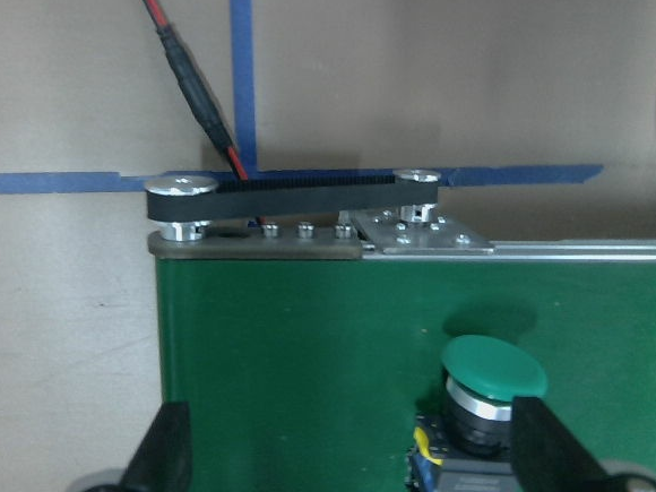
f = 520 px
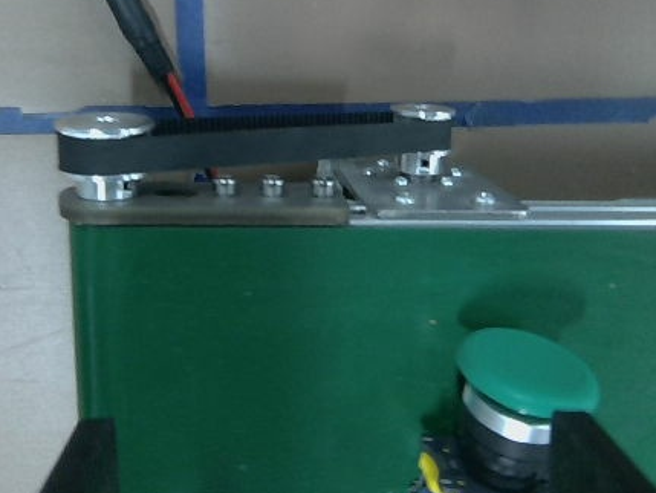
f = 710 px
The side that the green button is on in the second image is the right.
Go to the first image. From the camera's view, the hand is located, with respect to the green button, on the left.
